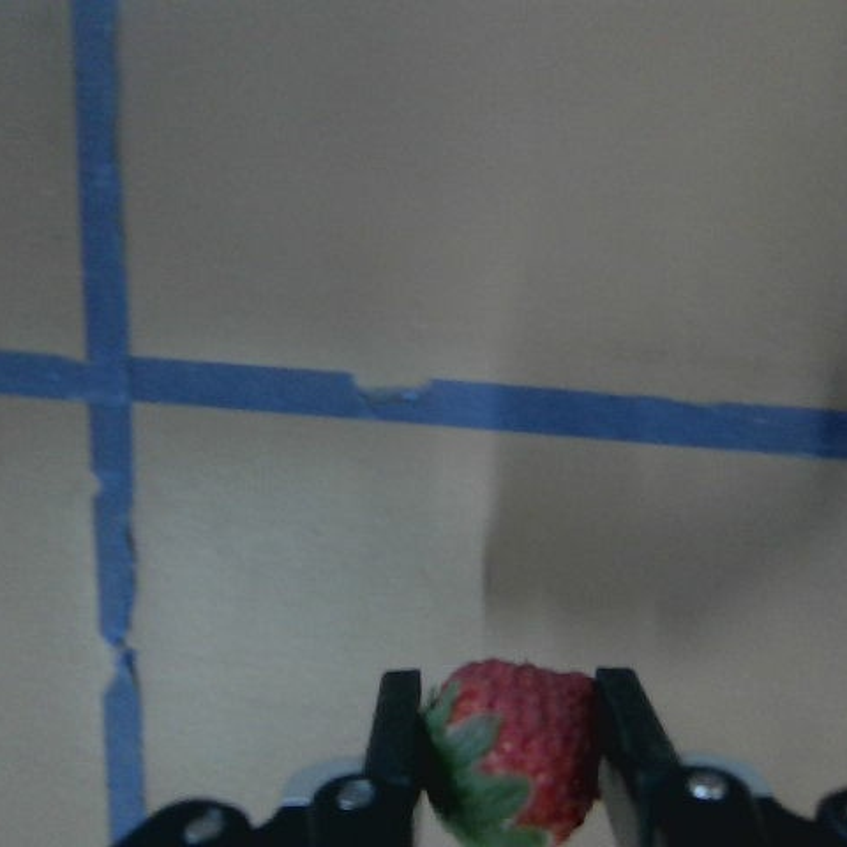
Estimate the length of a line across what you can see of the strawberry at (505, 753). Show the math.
Actual span ≈ 2.7 cm
Edge pixels: (434, 753), (597, 753)
Span in the image = 597 - 434 = 163 px
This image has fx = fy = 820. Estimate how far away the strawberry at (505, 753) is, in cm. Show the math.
Depth = focal length × actual span / span in the image = 820 × 2.7 / 163 = 13.6 cm
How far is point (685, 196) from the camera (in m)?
0.16
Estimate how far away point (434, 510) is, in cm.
17.8
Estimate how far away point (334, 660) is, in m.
0.19
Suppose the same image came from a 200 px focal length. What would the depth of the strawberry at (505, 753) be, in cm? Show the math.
Depth = focal length × actual span / span in the image = 200 × 2.7 / 163 = 3.3 cm
